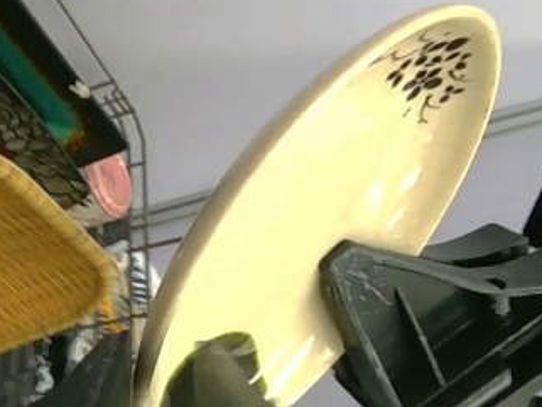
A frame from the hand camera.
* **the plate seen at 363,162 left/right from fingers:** Right by 0.06 m.
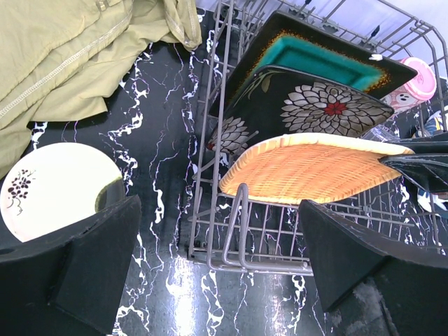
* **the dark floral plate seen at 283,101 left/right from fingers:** Right by 0.07 m.
